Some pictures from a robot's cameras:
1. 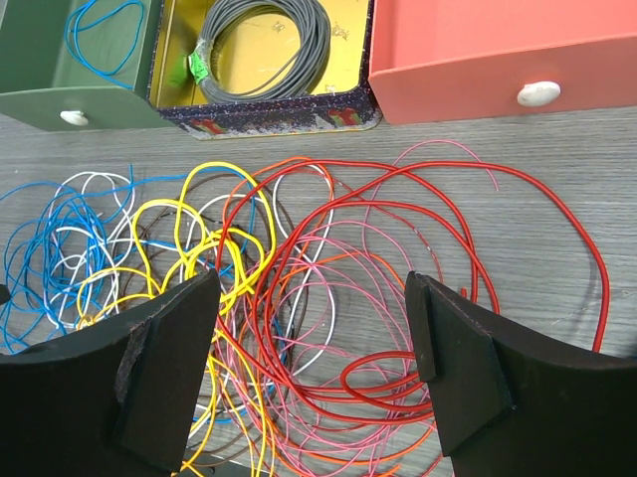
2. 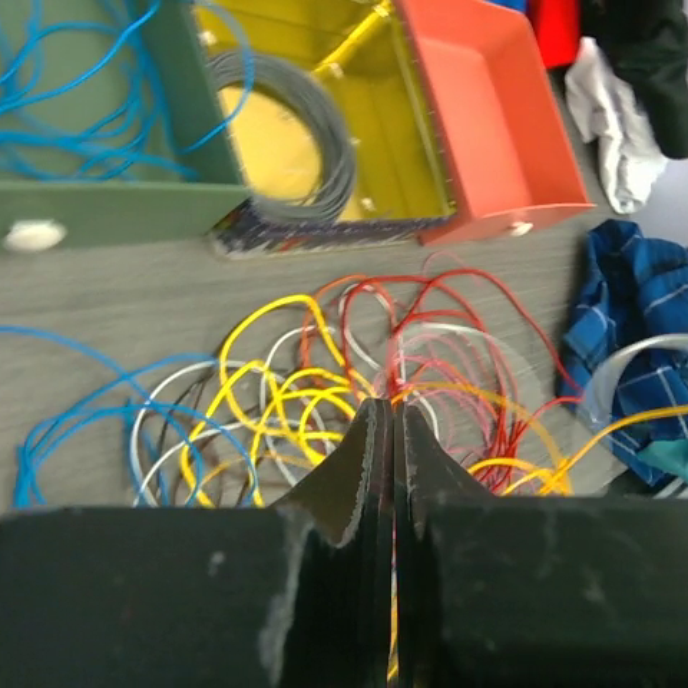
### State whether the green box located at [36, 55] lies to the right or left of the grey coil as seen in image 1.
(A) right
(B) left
B

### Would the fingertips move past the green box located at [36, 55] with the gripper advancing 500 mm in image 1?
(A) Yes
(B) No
A

